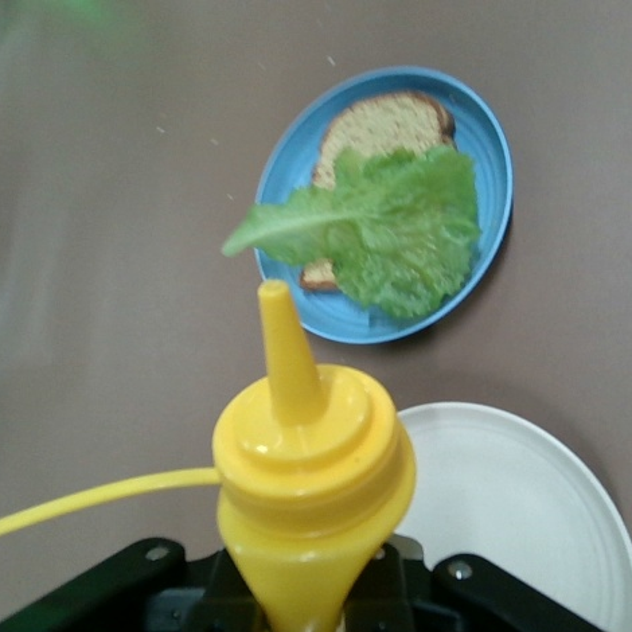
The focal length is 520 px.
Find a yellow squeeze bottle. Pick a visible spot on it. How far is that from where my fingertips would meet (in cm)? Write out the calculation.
Where the fingertips would meet: pixel (344, 514), depth ≈ 16.4 cm
Yellow squeeze bottle: pixel (309, 459), depth ≈ 9.7 cm
Ahead = object depth - fingertip depth = 9.7 - 16.4 = -6.7 cm
Right of the fingertips ≈ -0.2 cm
Down from the fingertips ≈ -3.5 cm
Straight-line distance = √(ahead² + right² + down²) = √((-6.7)² + (-0.2)² + (-3.5)²) = 7.6 cm
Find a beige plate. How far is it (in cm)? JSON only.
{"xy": [523, 511], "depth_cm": 30.6}
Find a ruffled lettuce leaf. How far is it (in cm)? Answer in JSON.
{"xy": [375, 229], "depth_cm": 33.8}
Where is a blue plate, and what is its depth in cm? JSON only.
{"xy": [483, 135], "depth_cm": 34.6}
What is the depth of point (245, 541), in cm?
10.3
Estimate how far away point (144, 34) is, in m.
0.539
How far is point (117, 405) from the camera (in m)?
0.474
